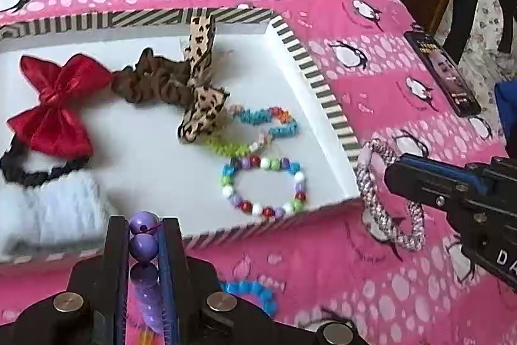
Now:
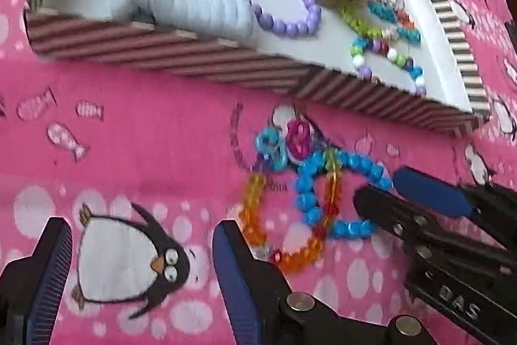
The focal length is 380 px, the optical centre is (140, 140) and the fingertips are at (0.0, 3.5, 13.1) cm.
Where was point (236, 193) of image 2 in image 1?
out of view
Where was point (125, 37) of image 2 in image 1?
[15, 265]
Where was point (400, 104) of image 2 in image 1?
[270, 224]
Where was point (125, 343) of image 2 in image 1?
out of view
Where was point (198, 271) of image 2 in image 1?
out of view
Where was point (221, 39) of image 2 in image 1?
[83, 251]
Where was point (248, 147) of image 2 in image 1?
[134, 311]
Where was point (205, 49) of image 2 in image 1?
[75, 259]
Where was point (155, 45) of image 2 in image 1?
[39, 264]
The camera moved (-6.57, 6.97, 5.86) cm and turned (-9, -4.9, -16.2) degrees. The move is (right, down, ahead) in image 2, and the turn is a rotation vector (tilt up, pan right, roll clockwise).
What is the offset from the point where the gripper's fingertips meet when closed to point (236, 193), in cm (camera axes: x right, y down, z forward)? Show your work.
In image 1: out of view, so can't triangulate
Depth by eye ~ 18.3 cm
Right of the camera ~ 4.8 cm
Down from the camera ~ 2.6 cm
From the fingertips = (right, down, depth) - fingertips = (4.8, 2.6, 18.3) - (0.0, 3.5, 13.1) = (4.8, -0.9, 5.2) cm
Between the fingers? no
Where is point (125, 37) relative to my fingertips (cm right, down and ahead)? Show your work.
In image 1: (15, 265)
Lens distortion: too large to triangulate
Depth by eye ~ 17.6 cm
Right of the camera = (x - centre x) * depth / focal length = (125 - 140) * 17.6 / 380 = -0.7 cm
Down from the camera = (y - centre y) * depth / focal length = (37 - 140) * 17.6 / 380 = -4.8 cm
From the fingertips = (right, down, depth) - fingertips = (-0.7, -4.8, 17.6) - (0.0, 3.5, 13.1) = (-0.7, -8.3, 4.5) cm
Between the fingers? no
